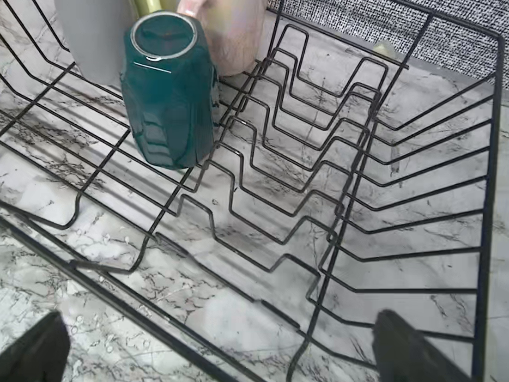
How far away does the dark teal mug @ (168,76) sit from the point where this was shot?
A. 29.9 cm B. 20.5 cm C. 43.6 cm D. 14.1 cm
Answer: B
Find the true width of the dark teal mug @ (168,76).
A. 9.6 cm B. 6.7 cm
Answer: B
